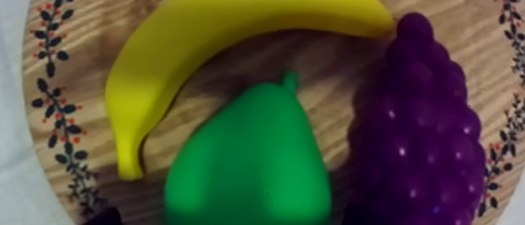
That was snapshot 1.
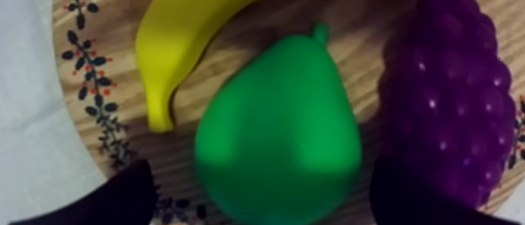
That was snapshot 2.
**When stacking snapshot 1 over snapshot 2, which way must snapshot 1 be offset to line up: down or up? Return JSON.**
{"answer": "up"}

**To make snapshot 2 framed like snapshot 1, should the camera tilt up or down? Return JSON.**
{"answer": "up"}

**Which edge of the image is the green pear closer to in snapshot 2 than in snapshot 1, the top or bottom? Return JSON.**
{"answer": "top"}

